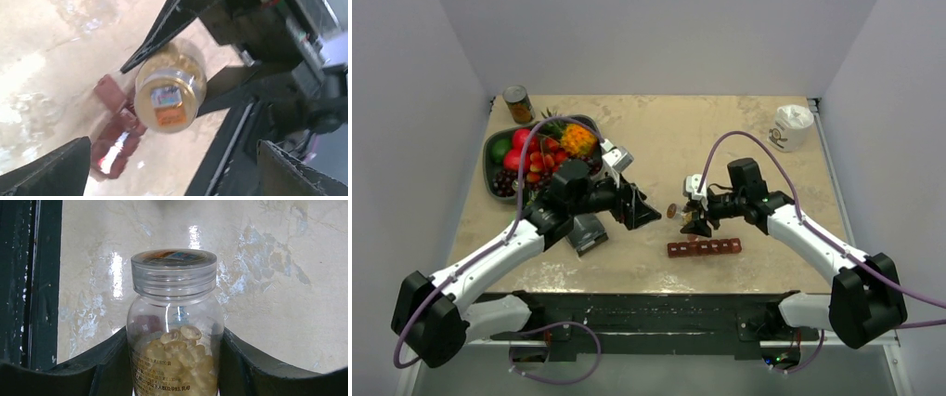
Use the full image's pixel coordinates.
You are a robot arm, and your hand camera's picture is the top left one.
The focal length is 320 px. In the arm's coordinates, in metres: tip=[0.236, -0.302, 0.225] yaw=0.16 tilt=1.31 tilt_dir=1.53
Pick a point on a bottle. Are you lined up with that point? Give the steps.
Bottle: pixel (170, 85)
Where the gripper would land if it went straight down: (45, 186)
Offset right in the picture: about 0.014 m
Offset up in the picture: about 0.042 m
Picture right, in the arm's axes = (cos(yaw), sin(yaw)) = (cos(0.16), sin(0.16)) = (0.987, 0.159)
Picture up, in the arm's axes = (-sin(yaw), cos(yaw)) = (-0.159, 0.987)
Move = offset right * picture right + offset up * picture up = 0.014 * (0.987, 0.159) + 0.042 * (-0.159, 0.987) = (0.007, 0.044) m
New position = tip + move = (0.236, -0.302) + (0.007, 0.044) = (0.243, -0.258) m
Distance to move = sqrt(0.007^2 + 0.044^2) = 0.045 m
Lined up (within 0.02 m)? 0.045 >= 0.02, so no
